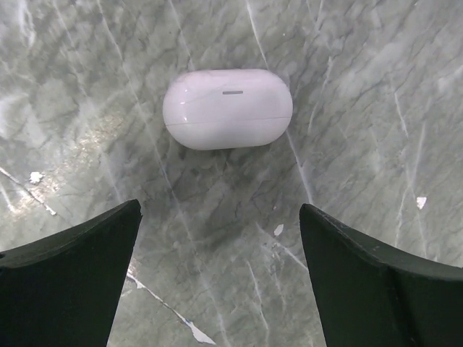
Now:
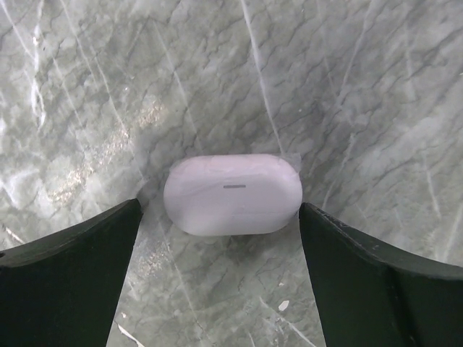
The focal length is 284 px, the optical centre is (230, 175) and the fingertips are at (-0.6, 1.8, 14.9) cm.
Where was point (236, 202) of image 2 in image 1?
[235, 107]
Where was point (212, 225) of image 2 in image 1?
[212, 133]
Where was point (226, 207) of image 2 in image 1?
[225, 113]
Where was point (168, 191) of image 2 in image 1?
[169, 100]
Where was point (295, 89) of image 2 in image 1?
[278, 14]
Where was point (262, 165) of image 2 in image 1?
[257, 74]
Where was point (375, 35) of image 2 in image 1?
out of view
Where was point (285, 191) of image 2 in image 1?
[278, 99]
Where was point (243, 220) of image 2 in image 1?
[241, 128]
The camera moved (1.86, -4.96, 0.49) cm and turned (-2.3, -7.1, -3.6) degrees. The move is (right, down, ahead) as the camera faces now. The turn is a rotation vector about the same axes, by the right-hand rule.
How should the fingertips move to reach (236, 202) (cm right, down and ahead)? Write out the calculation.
Match in image 1: (235, 107)
Lens distortion: small
Corrected for the turn = (235, 107) rotated by (2.3, 7.1, 3.6) degrees = (275, 96)
Shift in y = 96 − 202 = -106 px
Pixels from centre = 96 − 175 = -79 px
Depth = (focal length × move down − pixels from centre × move ahead) / shift = (284 × (-4.96) − (-79) × 0.49) / (-106) = (-1408.64 − (-38.71)) / (-106) = -1369.93 / (-106) = 12.9 cm
Right of the camera = (x − centre x) × depth / focal length = (236 − 230) × 12.9 / 284 = 0.3 cm
Down from the camera = (y − centre y) × depth / focal length = (202 − 175) × 12.9 / 284 = 1.2 cm
From the fingertips = (right, down, depth) − fingertips = (0.3, 1.2, 12.9) − (-0.6, 1.8, 14.9) = (0.9, -0.6, -2.0) cm
Between the fingers? no
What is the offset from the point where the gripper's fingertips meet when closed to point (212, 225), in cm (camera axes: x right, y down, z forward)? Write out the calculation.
Match in image 1: (212, 133)
Lens distortion: small
Corrected for the turn = (212, 133) rotated by (2.3, 7.1, 3.6) degrees = (250, 121)
Shift in y = 121 − 225 = -104 px
Pixels from centre = 121 − 175 = -54 px
Depth = (focal length × move down − pixels from centre × move ahead) / shift = (284 × (-4.96) − (-54) × 0.49) / (-104) = (-1408.64 − (-26.46)) / (-104) = -1382.18 / (-104) = 13.3 cm
Right of the camera = (x − centre x) × depth / focal length = (212 − 230) × 13.3 / 284 = -0.8 cm
Down from the camera = (y − centre y) × depth / focal length = (225 − 175) × 13.3 / 284 = 2.3 cm
From the fingertips = (right, down, depth) − fingertips = (-0.8, 2.3, 13.3) − (-0.6, 1.8, 14.9) = (-0.2, 0.5, -1.6) cm
Between the fingers? yes
